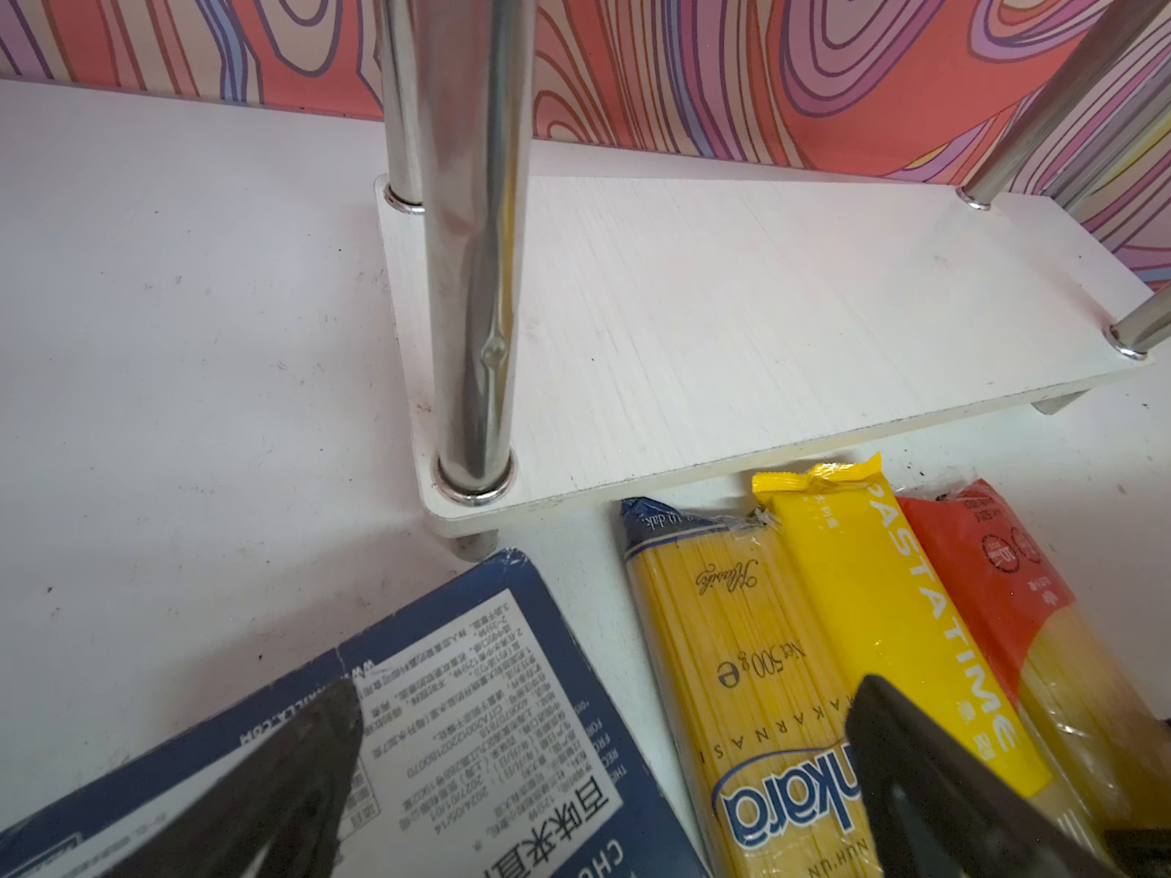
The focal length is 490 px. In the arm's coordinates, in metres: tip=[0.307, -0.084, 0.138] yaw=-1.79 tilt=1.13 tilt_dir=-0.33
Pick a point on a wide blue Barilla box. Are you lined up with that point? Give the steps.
Wide blue Barilla box: at (474, 723)
Spot straight below the gripper: (553, 747)
Error right in the image: about -0.023 m
Error up in the image: about 0.005 m
Image right, in the arm's axes = (cos(yaw), sin(yaw)) = (cos(-1.79), sin(-1.79)) = (-0.217, -0.976)
Image up, in the arm's axes = (-sin(yaw), cos(yaw)) = (0.976, -0.217)
Move = error right * image right + error up * image up = -0.023 * (-0.217, -0.976) + 0.005 * (0.976, -0.217) = (0.010, 0.021) m
Goal = tip + move = (0.307, -0.084) + (0.010, 0.021) = (0.317, -0.063) m
Distance to move = sqrt(0.010^2 + 0.021^2) = 0.023 m
Lined up (within 0.02 m)? 0.023 >= 0.02, so no
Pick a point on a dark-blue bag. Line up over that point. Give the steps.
Dark-blue bag: at (584, 718)
Spot straight below the gripper: (553, 747)
Error right in the image: about 0.008 m
Error up in the image: about 0.008 m
Image right, in the arm's axes = (cos(yaw), sin(yaw)) = (cos(-1.79), sin(-1.79)) = (-0.217, -0.976)
Image up, in the arm's axes = (-sin(yaw), cos(yaw)) = (0.976, -0.217)
Move = error right * image right + error up * image up = 0.008 * (-0.217, -0.976) + 0.008 * (0.976, -0.217) = (0.006, -0.010) m
Goal = tip + move = (0.307, -0.084) + (0.006, -0.010) = (0.313, -0.094) m
Distance to move = sqrt(0.006^2 + (-0.010)^2) = 0.012 m
Already lined up (within 0.02 m)? 0.012 < 0.02, so yes
